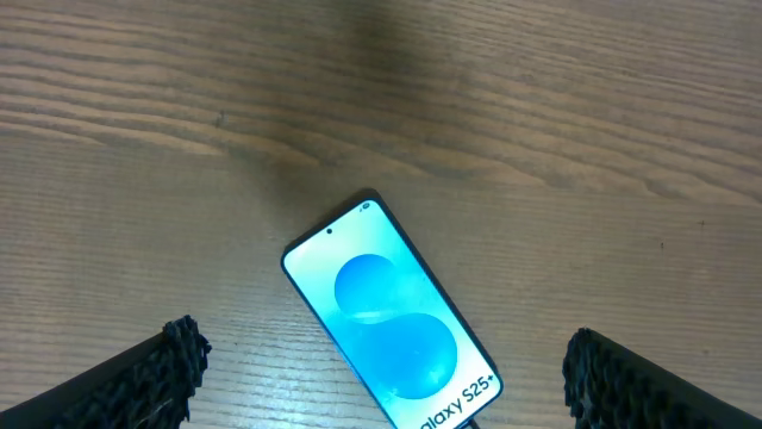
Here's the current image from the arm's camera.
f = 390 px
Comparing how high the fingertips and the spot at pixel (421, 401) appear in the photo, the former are higher.
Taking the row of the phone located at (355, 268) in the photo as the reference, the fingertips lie below it.
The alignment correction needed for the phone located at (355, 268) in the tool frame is 1.8 cm left and 6.7 cm down.
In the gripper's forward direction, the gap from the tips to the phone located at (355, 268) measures 13.5 cm.
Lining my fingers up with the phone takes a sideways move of 1.8 cm left.
